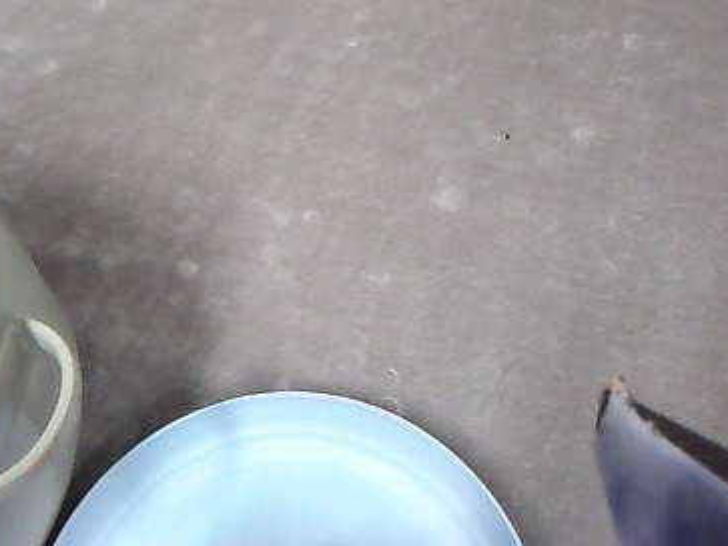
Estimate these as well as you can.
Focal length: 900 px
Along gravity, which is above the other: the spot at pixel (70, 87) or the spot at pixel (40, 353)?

The spot at pixel (40, 353).

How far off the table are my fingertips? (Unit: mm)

263mm.

